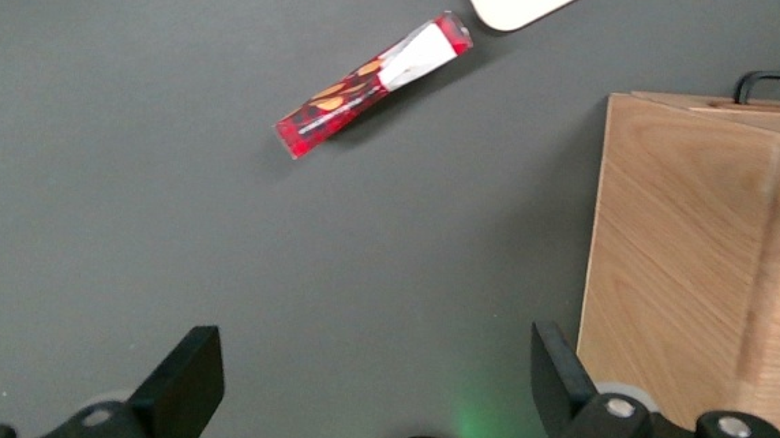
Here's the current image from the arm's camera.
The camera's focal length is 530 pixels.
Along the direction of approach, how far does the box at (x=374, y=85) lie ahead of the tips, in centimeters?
35.9
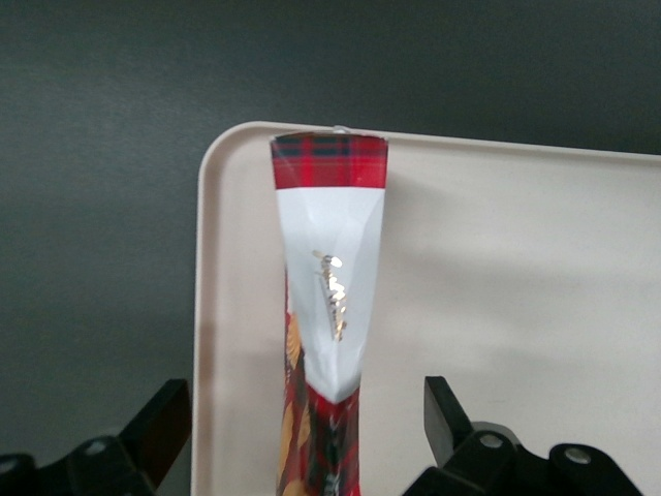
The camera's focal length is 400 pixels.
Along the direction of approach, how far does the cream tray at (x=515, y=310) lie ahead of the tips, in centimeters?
9.1
